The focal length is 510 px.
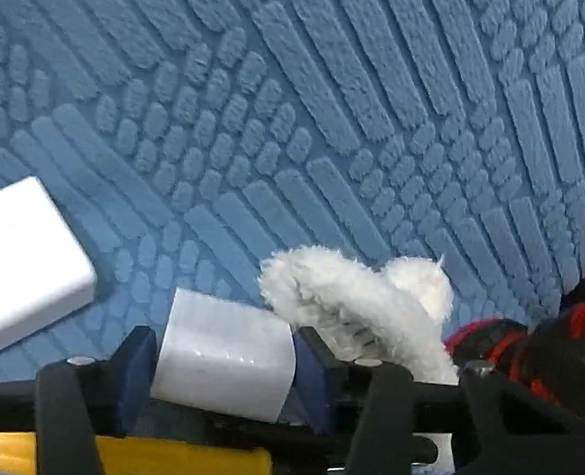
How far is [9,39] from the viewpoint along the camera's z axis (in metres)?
0.130

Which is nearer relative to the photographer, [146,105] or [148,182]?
[146,105]

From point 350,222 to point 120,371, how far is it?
125mm

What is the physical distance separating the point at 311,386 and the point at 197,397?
33mm

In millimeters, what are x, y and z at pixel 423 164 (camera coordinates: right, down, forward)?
(50, -27, 185)

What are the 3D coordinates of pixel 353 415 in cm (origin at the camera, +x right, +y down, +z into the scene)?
(1.4, 3.9, 10.6)

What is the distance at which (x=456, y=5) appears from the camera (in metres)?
0.135

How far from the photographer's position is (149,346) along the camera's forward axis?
0.126 metres

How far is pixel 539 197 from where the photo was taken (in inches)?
8.09

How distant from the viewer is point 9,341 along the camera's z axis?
6.38 inches

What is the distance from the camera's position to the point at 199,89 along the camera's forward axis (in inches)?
6.05

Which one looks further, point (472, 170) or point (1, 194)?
point (472, 170)

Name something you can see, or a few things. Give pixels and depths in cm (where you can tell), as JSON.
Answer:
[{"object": "larger white plug adapter", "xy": [2, 266], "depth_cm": 15.6}, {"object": "white fluffy hair clip", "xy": [356, 310]}, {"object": "small white charger block", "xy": [227, 365], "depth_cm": 13.2}, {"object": "yellow-and-black pen", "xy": [186, 460], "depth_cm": 15.7}]

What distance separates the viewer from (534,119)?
0.561 ft

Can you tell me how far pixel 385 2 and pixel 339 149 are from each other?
0.187ft

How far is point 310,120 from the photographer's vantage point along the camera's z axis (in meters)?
0.168

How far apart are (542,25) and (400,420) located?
131 millimetres

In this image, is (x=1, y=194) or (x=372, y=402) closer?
(x=372, y=402)
